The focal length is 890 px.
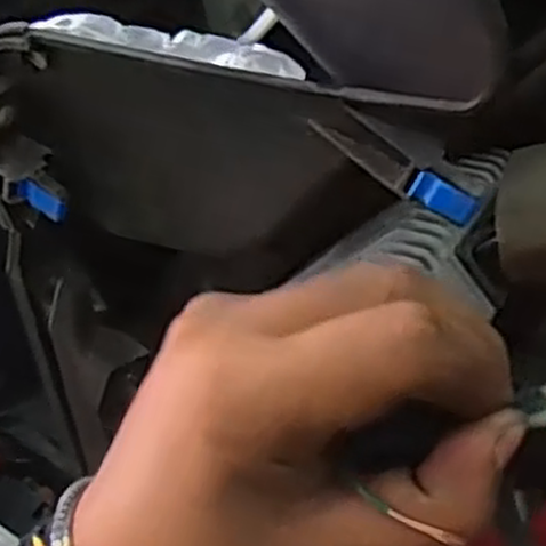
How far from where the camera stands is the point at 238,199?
287mm

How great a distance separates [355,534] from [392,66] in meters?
0.123

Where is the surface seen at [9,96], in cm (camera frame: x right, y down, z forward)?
(-8.4, -5.6, 28.6)

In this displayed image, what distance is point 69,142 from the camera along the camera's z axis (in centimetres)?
30.4

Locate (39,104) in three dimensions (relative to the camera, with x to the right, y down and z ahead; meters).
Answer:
(-0.076, -0.054, 0.291)

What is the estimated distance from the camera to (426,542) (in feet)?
0.712

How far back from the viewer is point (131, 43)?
10.53 inches

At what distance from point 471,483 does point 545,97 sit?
0.158 m

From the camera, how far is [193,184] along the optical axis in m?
0.297

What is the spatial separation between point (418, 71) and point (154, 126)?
0.083 meters

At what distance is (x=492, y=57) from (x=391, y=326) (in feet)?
0.248

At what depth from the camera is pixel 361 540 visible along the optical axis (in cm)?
21.7

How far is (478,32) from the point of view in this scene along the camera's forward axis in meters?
0.233

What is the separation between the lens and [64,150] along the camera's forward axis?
12.10 inches

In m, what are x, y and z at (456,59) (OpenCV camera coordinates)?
(0.044, -0.051, 0.240)

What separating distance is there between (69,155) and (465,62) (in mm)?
136

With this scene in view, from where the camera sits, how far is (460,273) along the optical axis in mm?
286
